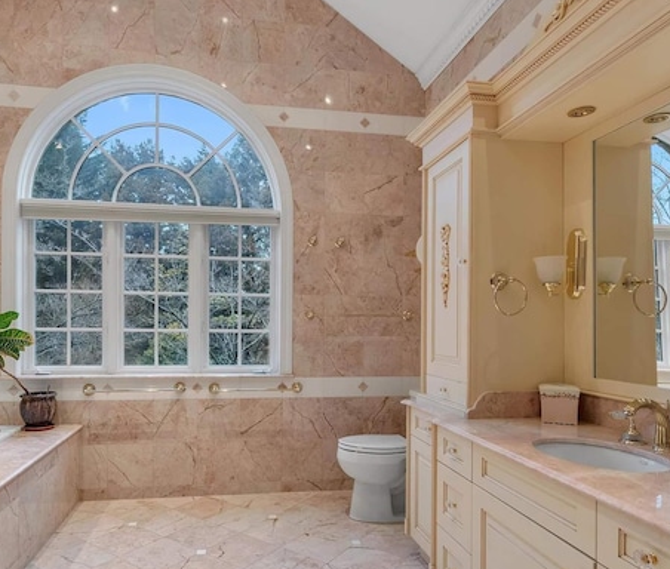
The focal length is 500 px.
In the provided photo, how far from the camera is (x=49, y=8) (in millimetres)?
3241

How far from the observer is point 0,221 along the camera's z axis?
3.06 meters

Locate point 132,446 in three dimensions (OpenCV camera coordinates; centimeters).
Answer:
(-134, 107, 311)

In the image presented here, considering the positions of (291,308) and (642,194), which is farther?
(291,308)

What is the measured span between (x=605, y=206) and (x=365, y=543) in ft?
6.44

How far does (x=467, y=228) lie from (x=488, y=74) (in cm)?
118

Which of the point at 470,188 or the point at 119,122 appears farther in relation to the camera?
the point at 119,122

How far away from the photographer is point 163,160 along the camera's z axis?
11.5ft

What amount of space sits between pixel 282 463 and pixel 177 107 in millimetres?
2590

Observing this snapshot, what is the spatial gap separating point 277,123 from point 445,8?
1216mm

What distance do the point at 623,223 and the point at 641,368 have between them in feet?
1.83

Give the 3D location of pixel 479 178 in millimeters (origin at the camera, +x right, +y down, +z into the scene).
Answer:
(610, -444, 2238)

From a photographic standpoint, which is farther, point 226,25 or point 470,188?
point 226,25

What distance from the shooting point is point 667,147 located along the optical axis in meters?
1.86

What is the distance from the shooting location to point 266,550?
242cm

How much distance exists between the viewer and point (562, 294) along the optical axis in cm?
230

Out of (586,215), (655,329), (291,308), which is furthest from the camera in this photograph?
(291,308)

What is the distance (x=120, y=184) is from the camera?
11.1 ft

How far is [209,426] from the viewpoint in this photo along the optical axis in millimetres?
3230

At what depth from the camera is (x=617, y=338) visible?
202 cm

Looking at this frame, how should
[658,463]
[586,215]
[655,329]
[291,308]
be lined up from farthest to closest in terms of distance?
[291,308]
[586,215]
[655,329]
[658,463]

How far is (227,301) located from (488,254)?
1929 mm

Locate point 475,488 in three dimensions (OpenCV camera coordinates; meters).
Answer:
(0.51, 0.75, 1.81)
